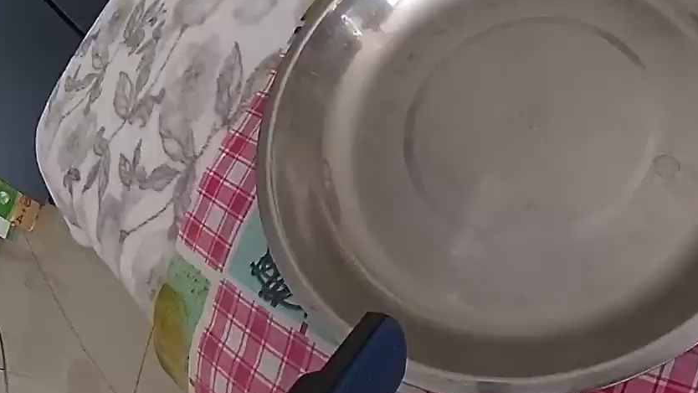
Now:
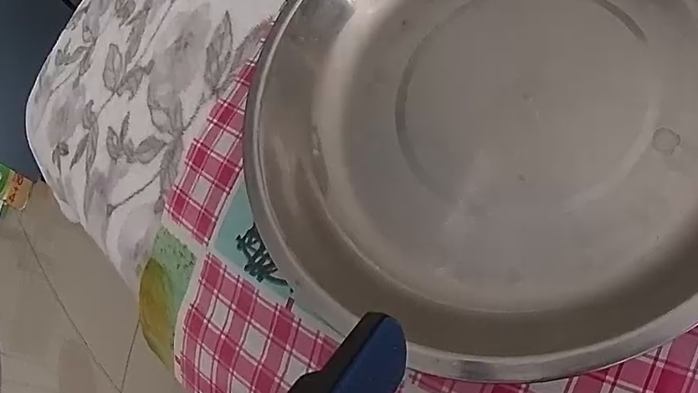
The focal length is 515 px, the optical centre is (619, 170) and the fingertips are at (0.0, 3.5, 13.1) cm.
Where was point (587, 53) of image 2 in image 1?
[589, 83]
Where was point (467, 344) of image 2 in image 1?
[477, 366]
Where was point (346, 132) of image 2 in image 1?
[357, 162]
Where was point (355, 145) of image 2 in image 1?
[365, 174]
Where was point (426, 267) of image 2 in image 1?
[437, 293]
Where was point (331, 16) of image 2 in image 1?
[339, 50]
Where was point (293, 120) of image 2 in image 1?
[305, 151]
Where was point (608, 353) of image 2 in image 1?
[612, 372]
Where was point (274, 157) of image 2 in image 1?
[287, 186]
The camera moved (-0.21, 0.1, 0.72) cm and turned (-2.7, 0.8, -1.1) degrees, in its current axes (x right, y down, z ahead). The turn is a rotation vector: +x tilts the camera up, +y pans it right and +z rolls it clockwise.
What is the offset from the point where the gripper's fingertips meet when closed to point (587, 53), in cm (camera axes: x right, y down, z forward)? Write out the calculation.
In image 1: (589, 83)
Lens distortion: small
Corrected for the turn = (589, 83) rotated by (2.7, -0.8, 1.1) degrees = (583, 57)
Shift in x = 583 − 587 = -4 px, too small to triangulate
Depth by eye ≈ 21.4 cm
Right of the camera = (x − centre x) × depth ÷ focal length = (587 − 619) × 21.4 ÷ 515 = -1.3 cm
Down from the camera = (y − centre y) × depth ÷ focal length = (53 − 170) × 21.4 ÷ 515 = -4.9 cm
Offset = (right, down, depth) − fingertips = (-1.3, -4.9, 21.4) − (0.0, 3.5, 13.1) = (-1.3, -8.4, 8.3) cm
Would closing now pinch that exact spot? no
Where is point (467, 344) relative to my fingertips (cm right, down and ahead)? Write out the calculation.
In image 1: (477, 366)
Lens distortion: too large to triangulate
Depth by eye ≈ 15.0 cm
Right of the camera ≈ -4.8 cm
Down from the camera ≈ 5.4 cm
Offset = (right, down, depth) − fingertips = (-4.8, 5.4, 15.0) − (0.0, 3.5, 13.1) = (-4.8, 1.9, 1.9) cm
Would closing now pinch that exact spot? no
